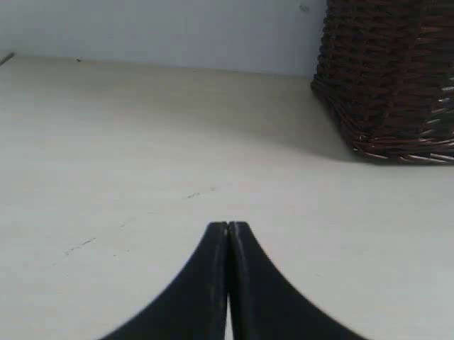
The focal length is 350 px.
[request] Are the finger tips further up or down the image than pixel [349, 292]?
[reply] up
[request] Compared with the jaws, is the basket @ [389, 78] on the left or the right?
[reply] right
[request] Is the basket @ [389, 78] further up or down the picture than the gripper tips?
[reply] up
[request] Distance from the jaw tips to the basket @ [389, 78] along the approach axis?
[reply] 12.2 inches
